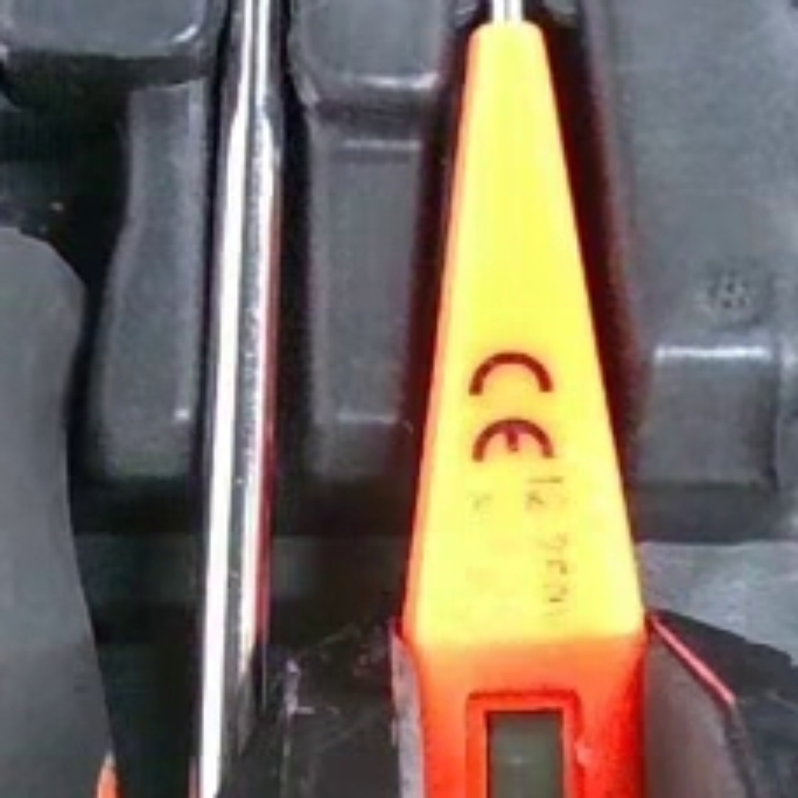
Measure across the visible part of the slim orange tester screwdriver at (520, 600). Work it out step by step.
Physical size: about 1.6 cm
Opposite edges: (406, 604), (637, 597)
Size in the image = sqrt((637 - 406)^2 + (604 - 597)^2) = 231 px
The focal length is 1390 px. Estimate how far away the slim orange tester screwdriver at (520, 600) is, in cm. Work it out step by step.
Depth = focal length * physical size / size in the image = 1390 * 1.6 / 231 = 9.6 cm
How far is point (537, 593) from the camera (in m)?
0.094
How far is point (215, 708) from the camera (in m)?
0.097
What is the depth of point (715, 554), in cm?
11.7
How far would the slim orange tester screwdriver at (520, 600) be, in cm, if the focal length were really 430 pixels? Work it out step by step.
Depth = focal length * physical size / size in the image = 430 * 1.6 / 231 = 3.0 cm
